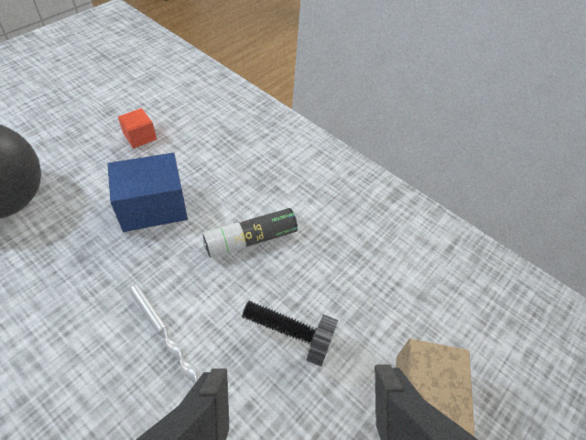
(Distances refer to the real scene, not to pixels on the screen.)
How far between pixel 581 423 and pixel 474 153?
0.52 m

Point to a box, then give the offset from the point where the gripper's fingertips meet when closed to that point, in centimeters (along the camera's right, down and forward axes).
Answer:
(440, 378), offset (7.6, 2.2, 7.9)

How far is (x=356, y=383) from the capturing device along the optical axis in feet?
0.86

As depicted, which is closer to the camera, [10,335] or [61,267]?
[10,335]

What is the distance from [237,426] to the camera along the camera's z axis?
0.803ft

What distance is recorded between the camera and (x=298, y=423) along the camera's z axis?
0.813 ft

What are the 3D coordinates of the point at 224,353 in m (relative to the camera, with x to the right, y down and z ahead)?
(-0.042, 0.081, 0.269)

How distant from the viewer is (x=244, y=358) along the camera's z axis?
0.27 metres

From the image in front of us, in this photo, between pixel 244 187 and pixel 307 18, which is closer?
pixel 244 187

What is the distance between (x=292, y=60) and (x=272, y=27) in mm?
276

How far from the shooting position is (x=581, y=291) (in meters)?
0.72

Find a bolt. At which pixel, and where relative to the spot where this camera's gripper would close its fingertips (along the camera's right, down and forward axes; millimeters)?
[295,329], offset (-2, 1, 103)

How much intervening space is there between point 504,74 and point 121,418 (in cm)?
61.4

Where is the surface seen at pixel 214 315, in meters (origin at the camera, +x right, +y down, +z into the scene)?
(-0.050, 0.061, 0.283)

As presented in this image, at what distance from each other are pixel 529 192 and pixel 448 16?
293 millimetres

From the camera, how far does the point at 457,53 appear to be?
2.085 feet

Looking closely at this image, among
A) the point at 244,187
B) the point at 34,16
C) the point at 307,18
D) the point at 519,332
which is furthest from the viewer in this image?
the point at 307,18

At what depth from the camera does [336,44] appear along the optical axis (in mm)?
777

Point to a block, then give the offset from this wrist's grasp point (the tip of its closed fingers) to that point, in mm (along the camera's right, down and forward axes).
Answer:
(146, 192), offset (-101, -82, 137)

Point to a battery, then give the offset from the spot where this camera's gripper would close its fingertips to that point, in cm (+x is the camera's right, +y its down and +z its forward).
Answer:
(249, 232), offset (-3.3, -5.5, 14.5)

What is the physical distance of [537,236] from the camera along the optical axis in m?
0.72
